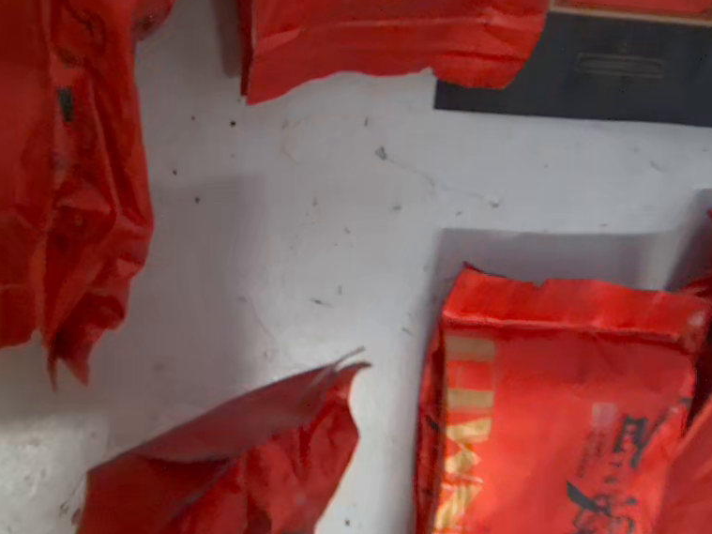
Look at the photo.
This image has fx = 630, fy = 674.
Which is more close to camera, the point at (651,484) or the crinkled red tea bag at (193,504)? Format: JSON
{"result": "crinkled red tea bag at (193,504)"}
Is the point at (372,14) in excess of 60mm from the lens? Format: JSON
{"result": true}
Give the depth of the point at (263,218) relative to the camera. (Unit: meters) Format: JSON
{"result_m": 0.125}
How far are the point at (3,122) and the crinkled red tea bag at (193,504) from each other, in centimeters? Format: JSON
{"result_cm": 5.5}
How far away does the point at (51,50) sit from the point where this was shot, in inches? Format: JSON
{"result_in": 3.2}
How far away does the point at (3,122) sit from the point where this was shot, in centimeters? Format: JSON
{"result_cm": 8.0}
